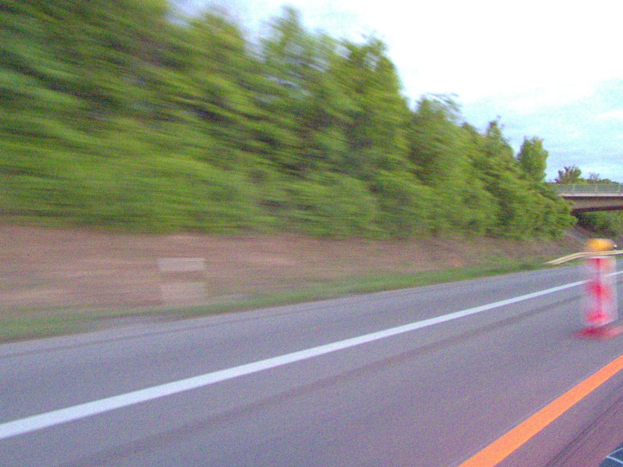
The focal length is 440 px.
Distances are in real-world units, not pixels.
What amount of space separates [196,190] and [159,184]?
1171mm

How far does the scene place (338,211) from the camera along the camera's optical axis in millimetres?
19764

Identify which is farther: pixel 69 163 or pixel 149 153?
pixel 149 153

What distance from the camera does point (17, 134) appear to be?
37.4 feet

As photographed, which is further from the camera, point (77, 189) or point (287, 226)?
point (287, 226)

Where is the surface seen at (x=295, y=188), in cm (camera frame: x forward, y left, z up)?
(1881, 72, 183)

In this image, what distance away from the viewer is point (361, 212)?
21448 millimetres

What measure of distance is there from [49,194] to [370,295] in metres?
9.07

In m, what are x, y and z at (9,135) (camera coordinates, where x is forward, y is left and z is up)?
(11.50, 8.39, 2.62)

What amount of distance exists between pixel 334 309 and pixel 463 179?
24648mm

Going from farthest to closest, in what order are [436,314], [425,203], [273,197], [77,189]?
1. [425,203]
2. [273,197]
3. [77,189]
4. [436,314]

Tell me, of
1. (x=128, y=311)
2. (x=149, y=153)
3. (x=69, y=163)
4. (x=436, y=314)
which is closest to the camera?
(x=128, y=311)

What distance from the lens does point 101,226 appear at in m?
12.2

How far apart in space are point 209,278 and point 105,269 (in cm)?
299

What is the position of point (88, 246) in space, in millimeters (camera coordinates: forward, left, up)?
(11426, 6054, -329)

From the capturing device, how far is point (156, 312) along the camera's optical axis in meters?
8.56

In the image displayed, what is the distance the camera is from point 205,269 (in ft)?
43.7

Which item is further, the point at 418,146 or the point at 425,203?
the point at 418,146

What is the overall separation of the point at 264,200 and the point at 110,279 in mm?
8533

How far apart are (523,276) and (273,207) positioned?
10.6 m

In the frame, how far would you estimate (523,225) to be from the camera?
39.4 meters

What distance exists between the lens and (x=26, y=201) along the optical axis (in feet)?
35.4

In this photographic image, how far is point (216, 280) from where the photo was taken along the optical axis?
12899 millimetres
